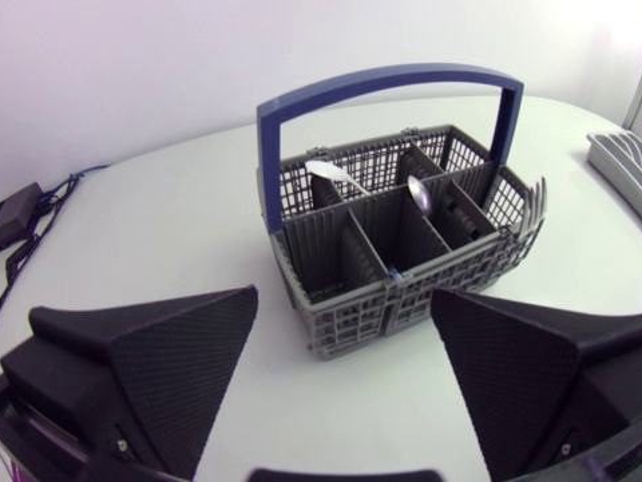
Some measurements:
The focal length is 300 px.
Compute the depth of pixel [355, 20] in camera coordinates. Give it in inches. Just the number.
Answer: 17.5
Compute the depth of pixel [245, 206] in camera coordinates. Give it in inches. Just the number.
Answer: 15.9
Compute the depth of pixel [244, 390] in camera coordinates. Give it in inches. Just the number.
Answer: 9.8
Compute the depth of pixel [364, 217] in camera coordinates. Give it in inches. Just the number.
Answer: 9.6
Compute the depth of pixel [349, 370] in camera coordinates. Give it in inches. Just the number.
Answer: 10.2
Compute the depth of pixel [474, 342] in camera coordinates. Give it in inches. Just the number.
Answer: 3.0
